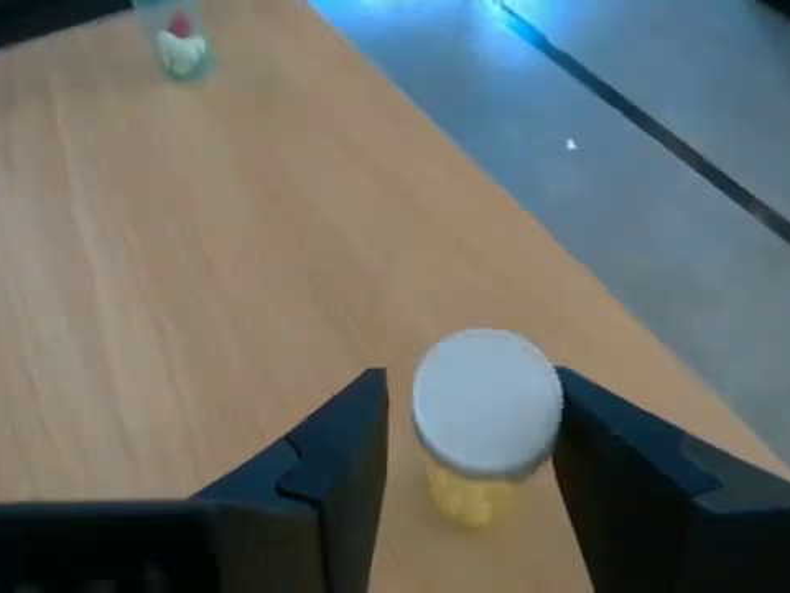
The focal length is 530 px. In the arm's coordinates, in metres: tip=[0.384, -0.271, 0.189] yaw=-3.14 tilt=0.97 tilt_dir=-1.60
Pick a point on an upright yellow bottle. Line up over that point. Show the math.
Upright yellow bottle: at (483, 427)
Going straight down, the gripper lands at: (456, 459)
Error right in the image ≈ -0.002 m
Error up in the image ≈ -0.015 m, ignoring height (the point only appears above the landing spot because of the viewpoint)
Image right, in the arm's axes = (cos(yaw), sin(yaw)) = (cos(-3.14), sin(-3.14)) = (-1.000, -0.002)
Image up, in the arm's axes = (-sin(yaw), cos(yaw)) = (0.002, -1.000)
Move = error right · image right + error up · image up = -0.002 · (-1.000, -0.002) + (-0.015) · (0.002, -1.000) = (0.002, 0.015) m
Target = tip + move = (0.384, -0.271) + (0.002, 0.015) = (0.386, -0.256) m
Distance to move = √(0.002² + 0.015²) = 0.015 m
Lined up already (within 0.02 m)? 0.015 < 0.02, so yes
